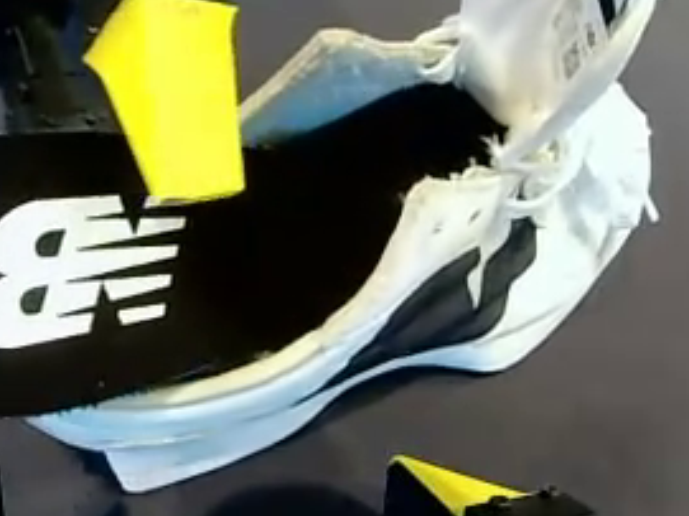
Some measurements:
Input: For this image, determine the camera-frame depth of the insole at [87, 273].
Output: 3.6 in
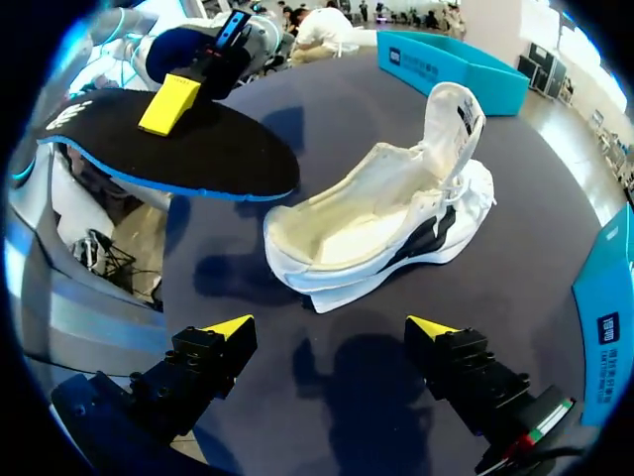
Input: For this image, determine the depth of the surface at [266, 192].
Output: 4.2 in
